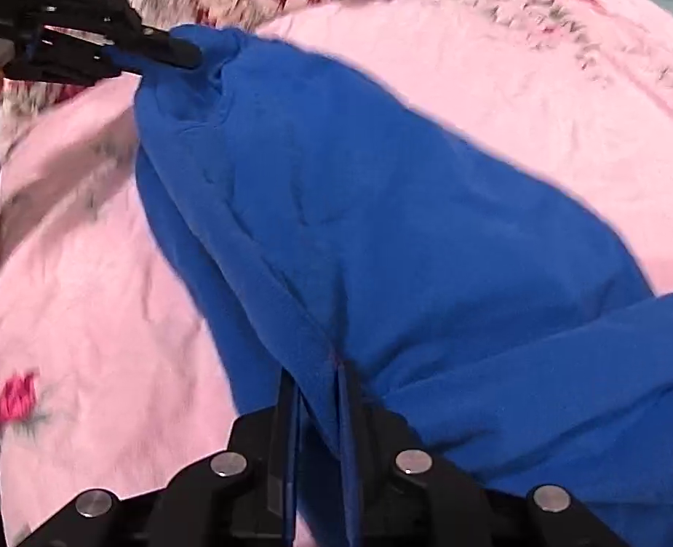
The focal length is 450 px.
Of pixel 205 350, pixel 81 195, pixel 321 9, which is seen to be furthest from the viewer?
pixel 321 9

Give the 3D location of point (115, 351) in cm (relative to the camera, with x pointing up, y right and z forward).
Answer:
(-3.3, -9.2, 17.0)

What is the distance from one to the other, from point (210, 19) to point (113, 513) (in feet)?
1.565

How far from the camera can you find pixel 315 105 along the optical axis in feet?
0.748

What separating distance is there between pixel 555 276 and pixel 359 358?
8.3cm

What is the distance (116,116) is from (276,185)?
0.219 m

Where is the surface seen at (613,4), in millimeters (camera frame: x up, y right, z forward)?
(349, 368, 425)

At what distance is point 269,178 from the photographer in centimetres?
19.2

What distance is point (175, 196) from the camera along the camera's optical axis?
177 mm

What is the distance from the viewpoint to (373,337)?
0.489 ft

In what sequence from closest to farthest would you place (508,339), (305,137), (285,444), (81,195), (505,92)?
(285,444) → (508,339) → (305,137) → (81,195) → (505,92)

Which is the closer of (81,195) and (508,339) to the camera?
(508,339)

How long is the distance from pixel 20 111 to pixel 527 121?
443 millimetres

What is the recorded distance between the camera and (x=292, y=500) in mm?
71

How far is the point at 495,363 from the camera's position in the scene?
0.138 metres

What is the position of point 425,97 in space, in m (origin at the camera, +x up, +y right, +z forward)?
(0.132, 0.068, 0.314)

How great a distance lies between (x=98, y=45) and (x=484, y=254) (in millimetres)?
256

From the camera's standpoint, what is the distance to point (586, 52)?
0.365 m

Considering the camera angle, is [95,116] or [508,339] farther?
[95,116]

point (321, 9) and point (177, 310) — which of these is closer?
point (177, 310)

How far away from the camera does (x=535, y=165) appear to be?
9.91 inches

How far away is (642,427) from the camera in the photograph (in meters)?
0.124

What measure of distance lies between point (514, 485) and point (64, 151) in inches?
13.75
